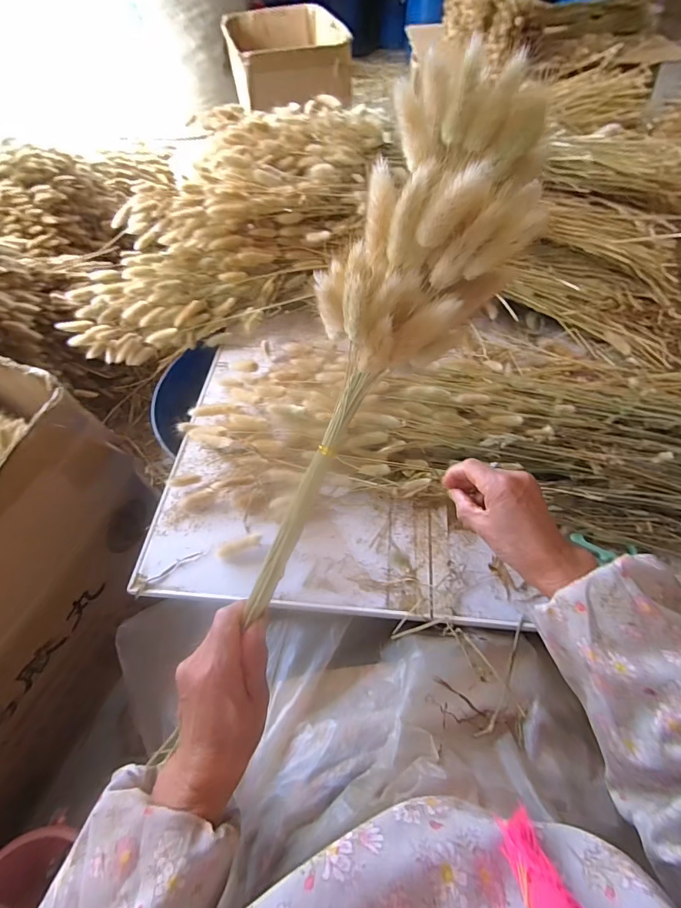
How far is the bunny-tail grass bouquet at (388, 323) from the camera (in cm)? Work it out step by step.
Edge pixels: (485, 48), (246, 628)
True span ≈ 38.4 cm
Span in the image = sqrt((485 - 246)^2 + (628 - 48)^2) = 627 px
Focal length ≈ 430 px
Depth = focal length * true span / span in the image = 430 * 38.4 / 627 = 26.3 cm
